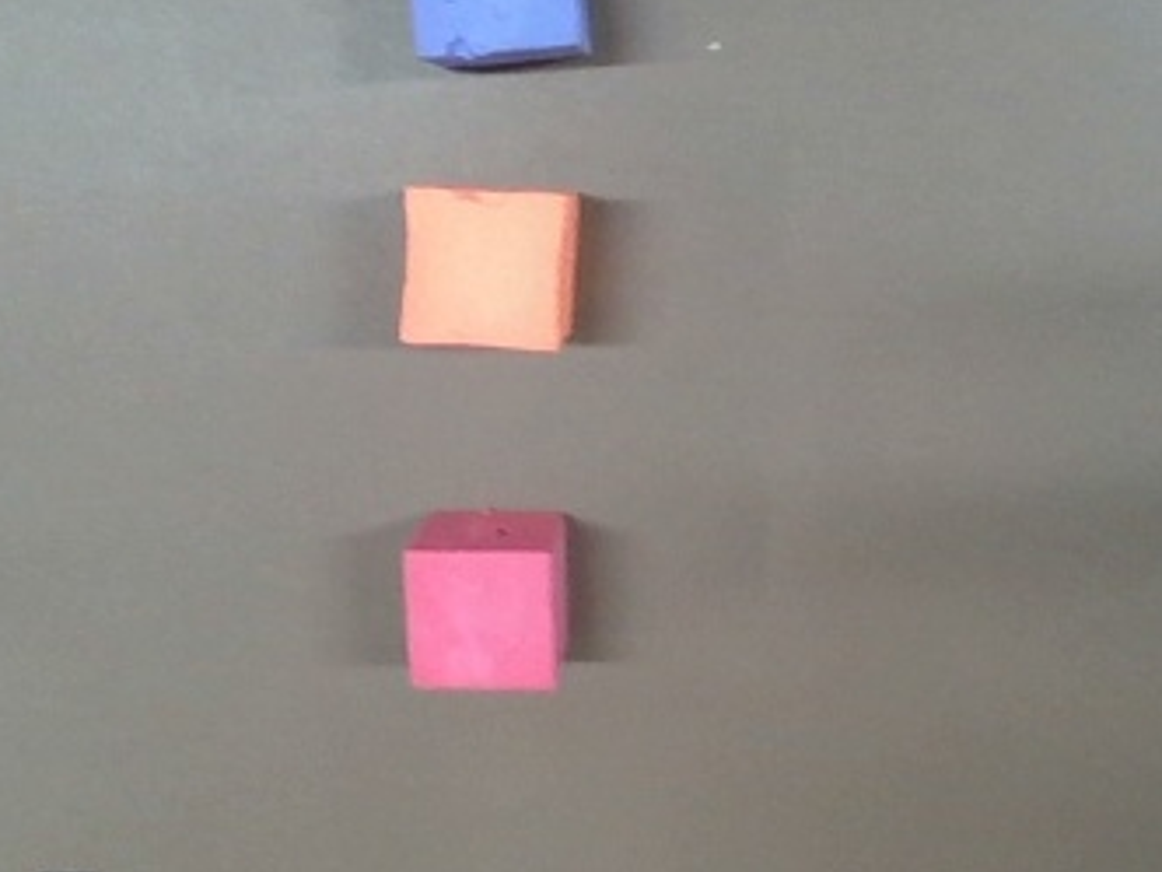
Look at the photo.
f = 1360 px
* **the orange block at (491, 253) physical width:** 6.4 cm.
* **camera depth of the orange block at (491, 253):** 52.1 cm.
